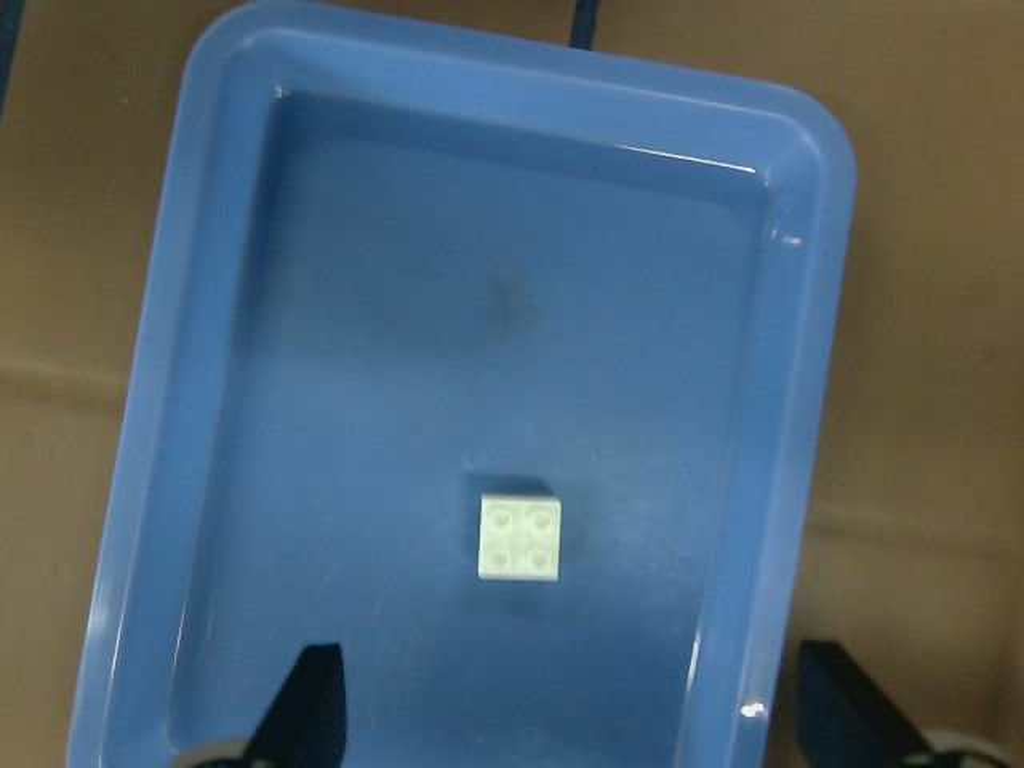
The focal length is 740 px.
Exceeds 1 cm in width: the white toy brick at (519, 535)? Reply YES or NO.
YES
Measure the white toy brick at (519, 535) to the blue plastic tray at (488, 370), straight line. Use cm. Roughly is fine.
approx. 7 cm
